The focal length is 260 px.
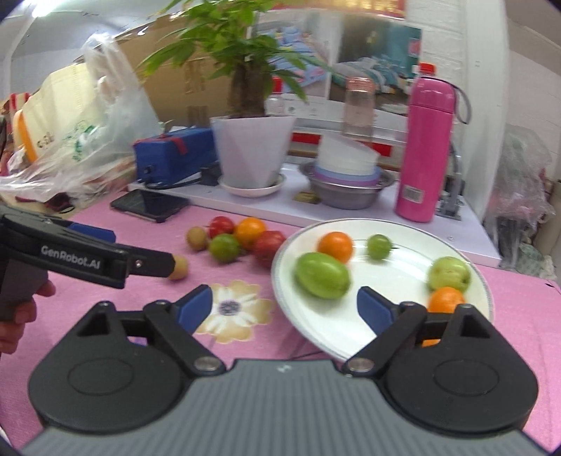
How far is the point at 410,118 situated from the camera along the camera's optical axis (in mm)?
305

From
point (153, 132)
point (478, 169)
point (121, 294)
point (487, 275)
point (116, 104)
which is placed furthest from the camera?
point (153, 132)

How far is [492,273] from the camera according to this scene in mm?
252

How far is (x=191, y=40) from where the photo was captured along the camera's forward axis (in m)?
0.28

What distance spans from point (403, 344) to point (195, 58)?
78.6cm

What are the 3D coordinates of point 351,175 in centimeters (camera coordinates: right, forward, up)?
(9.4, 34.2, 6.8)

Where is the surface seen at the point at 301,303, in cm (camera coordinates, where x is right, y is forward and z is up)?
(1.6, 21.0, -6.5)

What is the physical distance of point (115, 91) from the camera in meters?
0.33

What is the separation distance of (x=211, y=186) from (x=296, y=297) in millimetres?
294

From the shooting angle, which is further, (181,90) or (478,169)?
(181,90)

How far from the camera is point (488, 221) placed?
0.35 meters

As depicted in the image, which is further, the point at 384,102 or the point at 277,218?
the point at 384,102

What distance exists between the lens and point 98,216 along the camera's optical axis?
36.3 centimetres

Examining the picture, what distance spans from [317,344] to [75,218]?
449mm

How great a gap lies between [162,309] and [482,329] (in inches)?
4.33

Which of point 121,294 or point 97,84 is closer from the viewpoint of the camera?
point 121,294

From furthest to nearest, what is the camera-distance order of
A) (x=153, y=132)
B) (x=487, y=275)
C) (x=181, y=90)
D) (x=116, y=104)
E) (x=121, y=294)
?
(x=181, y=90) → (x=153, y=132) → (x=116, y=104) → (x=487, y=275) → (x=121, y=294)

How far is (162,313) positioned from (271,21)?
0.66 m

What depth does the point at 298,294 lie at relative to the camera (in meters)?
0.22

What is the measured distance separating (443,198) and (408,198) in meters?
0.09

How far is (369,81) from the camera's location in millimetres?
395

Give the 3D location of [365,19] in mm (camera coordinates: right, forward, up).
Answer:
(188, 431, 463)

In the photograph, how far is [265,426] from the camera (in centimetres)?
3.7
